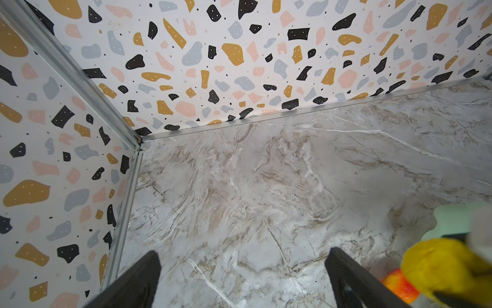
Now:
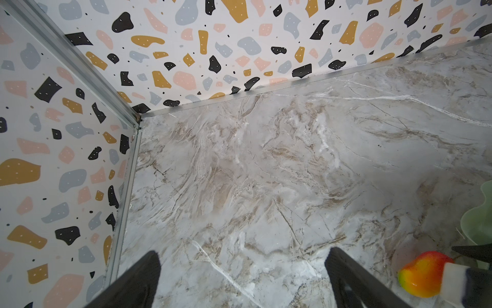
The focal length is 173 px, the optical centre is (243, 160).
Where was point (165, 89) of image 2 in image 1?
[167, 115]
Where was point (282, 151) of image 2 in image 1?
[272, 176]
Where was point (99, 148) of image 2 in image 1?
[102, 169]
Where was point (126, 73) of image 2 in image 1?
[133, 101]
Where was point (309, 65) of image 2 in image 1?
[296, 100]
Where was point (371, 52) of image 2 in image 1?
[349, 92]
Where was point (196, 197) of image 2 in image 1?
[193, 217]
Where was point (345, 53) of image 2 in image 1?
[326, 91]
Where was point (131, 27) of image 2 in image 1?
[143, 65]
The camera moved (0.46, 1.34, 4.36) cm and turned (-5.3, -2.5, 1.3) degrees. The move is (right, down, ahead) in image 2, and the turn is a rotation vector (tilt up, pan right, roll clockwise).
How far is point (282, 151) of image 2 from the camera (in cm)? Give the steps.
In image 1: (272, 176)
Lens distortion: small
Corrected for the turn = (272, 176) rotated by (5.3, 2.5, -1.3) degrees = (280, 159)
Disparity in y = 159 - 151 = 8 px, too small to triangulate
Depth ≈ 40.0 cm
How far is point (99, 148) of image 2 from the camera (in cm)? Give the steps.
In image 1: (102, 169)
Lens distortion: small
Corrected for the turn = (102, 169) rotated by (5.3, 2.5, -1.3) degrees = (114, 156)
Disparity in x = 114 - 99 = 15 px
Pixels from centre = 114 - 243 = -129 px
Depth = (focal length · move right - pixels from centre · move ahead) / disparity = (173 · 0.46 - (-129) · 4.36) / 15 = (79.58 - (-562.44)) / 15 = 642.02 / 15 = 42.8 cm
